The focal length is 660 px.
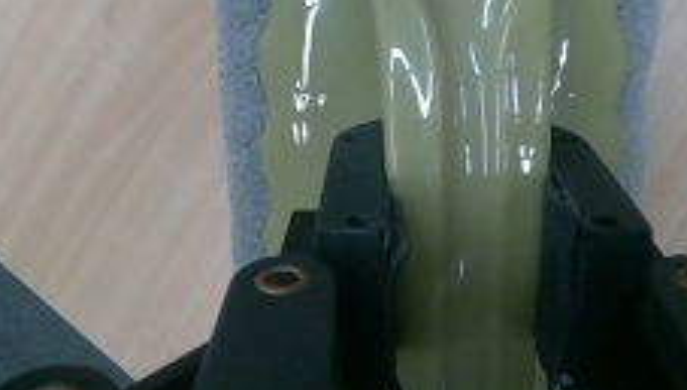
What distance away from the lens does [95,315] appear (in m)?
0.310

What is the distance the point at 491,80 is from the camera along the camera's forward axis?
0.278ft

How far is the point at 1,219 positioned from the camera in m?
0.326

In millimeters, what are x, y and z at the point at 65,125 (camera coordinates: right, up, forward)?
(-128, 33, 311)

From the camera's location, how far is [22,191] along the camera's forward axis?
1.055ft

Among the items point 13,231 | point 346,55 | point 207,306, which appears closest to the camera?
point 346,55

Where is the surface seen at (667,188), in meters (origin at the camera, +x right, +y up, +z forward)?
(0.116, 0.002, 0.228)

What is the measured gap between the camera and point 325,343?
6.4cm

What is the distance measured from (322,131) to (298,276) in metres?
0.046

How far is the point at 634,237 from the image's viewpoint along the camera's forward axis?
7.3 cm

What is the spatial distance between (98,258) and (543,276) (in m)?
0.261

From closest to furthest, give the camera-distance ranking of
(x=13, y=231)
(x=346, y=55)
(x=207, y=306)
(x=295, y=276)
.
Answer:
(x=295, y=276) < (x=346, y=55) < (x=207, y=306) < (x=13, y=231)

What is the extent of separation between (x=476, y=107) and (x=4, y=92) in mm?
300

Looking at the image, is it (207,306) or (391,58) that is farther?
(207,306)

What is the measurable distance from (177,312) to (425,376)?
221mm

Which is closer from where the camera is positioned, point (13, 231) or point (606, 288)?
point (606, 288)

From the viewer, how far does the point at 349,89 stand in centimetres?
10.9

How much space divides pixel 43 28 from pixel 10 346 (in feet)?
3.500

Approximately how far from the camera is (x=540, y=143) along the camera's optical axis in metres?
0.085

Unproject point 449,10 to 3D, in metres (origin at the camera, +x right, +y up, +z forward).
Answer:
(0.014, 0.025, 0.086)

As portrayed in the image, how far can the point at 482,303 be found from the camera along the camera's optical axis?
88mm

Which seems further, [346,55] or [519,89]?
[346,55]

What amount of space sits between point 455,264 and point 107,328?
0.256 meters
